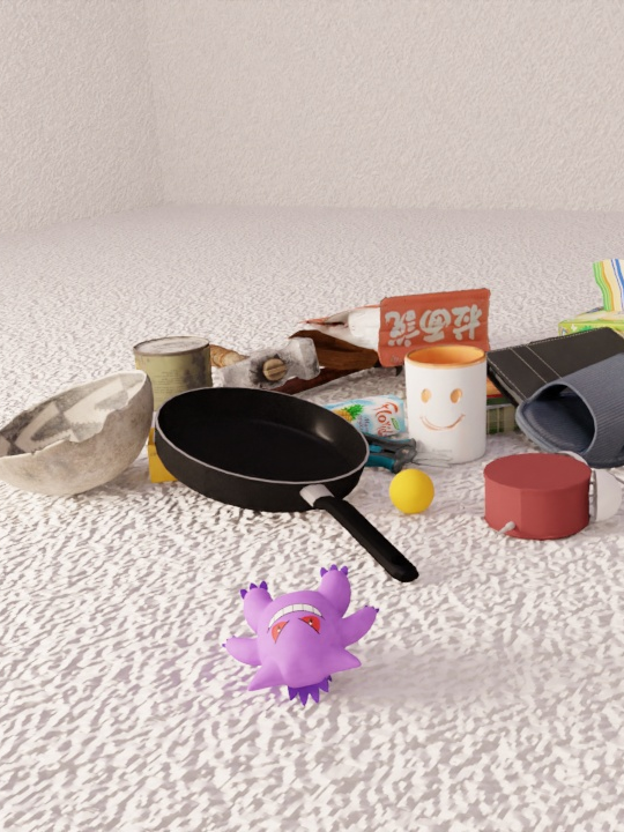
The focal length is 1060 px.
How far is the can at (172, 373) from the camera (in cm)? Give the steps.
Endpoints: (137, 369), (206, 339)
Actual size: about 8.9 cm
Apparent size = sqrt((206 - 137)^2 + (369 - 339)^2) = 75 px
Distance from the camera = focal length * actual size / apparent size = 1060 * 8.9 / 75 = 125.8 cm
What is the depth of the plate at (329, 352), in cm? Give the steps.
Endpoints: (291, 335), (378, 365)
Actual size: about 11.6 cm
Apparent size = sqrt((378 - 291)^2 + (365 - 335)^2) = 92 px
Distance from the camera = focal length * actual size / apparent size = 1060 * 11.6 / 92 = 133.7 cm
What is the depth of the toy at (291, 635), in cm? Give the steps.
Endpoints: (228, 639), (362, 638)
Actual size: about 8.7 cm
Apparent size = sqrt((362 - 228)^2 + (639 - 638)^2) = 134 px
Distance from the camera = focal length * actual size / apparent size = 1060 * 8.7 / 134 = 68.8 cm
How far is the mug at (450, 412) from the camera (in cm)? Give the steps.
Endpoints: (445, 344), (445, 465)
Actual size: about 12.4 cm
Apparent size = 465 - 344 = 121 px
Distance from the camera = focal length * actual size / apparent size = 1060 * 12.4 / 121 = 108.6 cm
